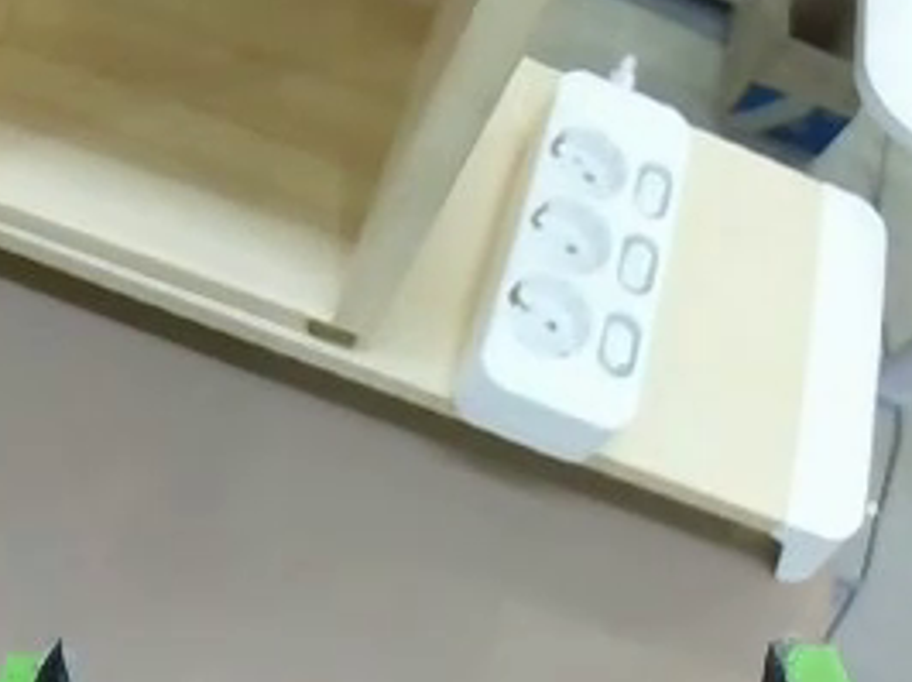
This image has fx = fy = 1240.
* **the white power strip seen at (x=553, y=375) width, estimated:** 6.9 cm
